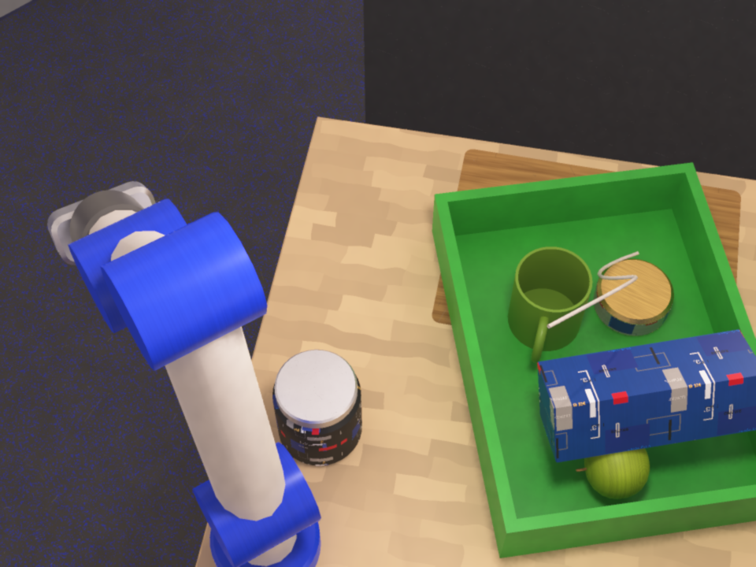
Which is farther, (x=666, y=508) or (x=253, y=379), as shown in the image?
(x=666, y=508)

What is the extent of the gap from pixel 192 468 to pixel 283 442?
0.983 metres

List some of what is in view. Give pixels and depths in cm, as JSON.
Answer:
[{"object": "jar", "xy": [318, 407], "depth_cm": 115.6}, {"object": "can", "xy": [635, 300], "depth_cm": 129.7}]

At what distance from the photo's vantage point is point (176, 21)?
8.992 ft

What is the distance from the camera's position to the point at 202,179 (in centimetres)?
250.6

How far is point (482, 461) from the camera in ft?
4.003

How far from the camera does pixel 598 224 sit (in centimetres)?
139.1

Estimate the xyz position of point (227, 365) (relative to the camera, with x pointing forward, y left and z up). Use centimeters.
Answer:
(87.8, 11.2, -6.1)

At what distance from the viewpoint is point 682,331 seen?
1316 mm

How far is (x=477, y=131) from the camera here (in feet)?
6.562

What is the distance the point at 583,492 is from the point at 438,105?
909 millimetres

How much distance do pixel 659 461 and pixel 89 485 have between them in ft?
4.074

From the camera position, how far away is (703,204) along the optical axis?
1.318m

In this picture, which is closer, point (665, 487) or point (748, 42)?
point (665, 487)

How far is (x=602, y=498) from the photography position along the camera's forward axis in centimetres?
121.5

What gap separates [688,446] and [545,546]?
0.651ft

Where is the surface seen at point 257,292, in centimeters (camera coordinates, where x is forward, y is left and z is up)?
(82.4, 8.4, -0.6)

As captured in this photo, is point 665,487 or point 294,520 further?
point 665,487
